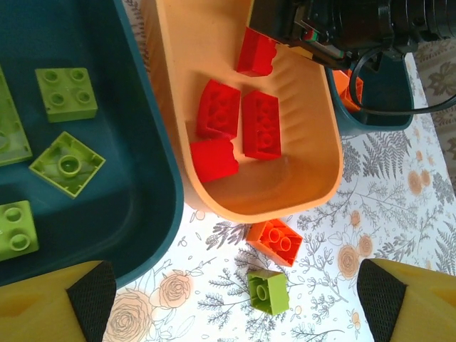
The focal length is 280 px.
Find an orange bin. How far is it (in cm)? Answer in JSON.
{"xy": [195, 35], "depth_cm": 27.4}
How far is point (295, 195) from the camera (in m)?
0.26
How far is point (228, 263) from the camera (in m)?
0.26
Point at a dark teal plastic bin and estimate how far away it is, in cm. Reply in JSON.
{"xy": [122, 221], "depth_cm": 20.9}
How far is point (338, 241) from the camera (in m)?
0.34
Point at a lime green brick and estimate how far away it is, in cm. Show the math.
Pixel: (68, 164)
Opposite edges: (52, 185), (82, 143)
Apparent size = √((82 − 52)² + (185 − 143)²) = 52 px
Actual size ≈ 3.2 cm
Distance = focal length × actual size / apparent size = 280 × 3.2 / 52 = 17.2 cm
